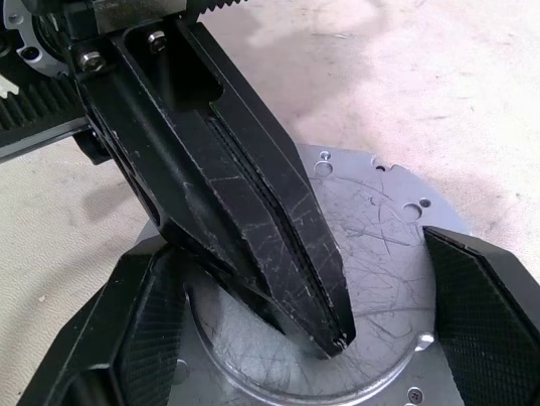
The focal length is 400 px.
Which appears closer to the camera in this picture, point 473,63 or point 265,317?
point 265,317

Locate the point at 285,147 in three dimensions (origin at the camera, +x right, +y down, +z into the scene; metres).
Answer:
(0.003, -0.012, 0.088)

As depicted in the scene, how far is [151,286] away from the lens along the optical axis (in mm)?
72

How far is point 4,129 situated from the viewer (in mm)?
89

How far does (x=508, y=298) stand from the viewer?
0.07 meters

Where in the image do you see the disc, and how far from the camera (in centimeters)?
[375,220], 10.2 centimeters

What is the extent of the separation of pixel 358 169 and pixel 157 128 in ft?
0.19

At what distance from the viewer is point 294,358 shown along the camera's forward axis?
0.08 m

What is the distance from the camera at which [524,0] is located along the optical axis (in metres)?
0.20

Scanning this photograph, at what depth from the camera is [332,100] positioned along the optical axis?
0.17 m

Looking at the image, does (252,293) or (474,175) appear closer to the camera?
(252,293)

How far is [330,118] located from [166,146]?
0.10 metres

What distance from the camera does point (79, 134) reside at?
9.9 centimetres

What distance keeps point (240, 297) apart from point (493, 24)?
18.3 centimetres

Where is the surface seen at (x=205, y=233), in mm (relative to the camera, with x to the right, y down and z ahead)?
(-12, 5, 72)

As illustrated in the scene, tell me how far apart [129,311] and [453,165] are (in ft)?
0.42

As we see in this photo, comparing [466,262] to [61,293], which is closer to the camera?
[466,262]

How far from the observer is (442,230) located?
0.10 m
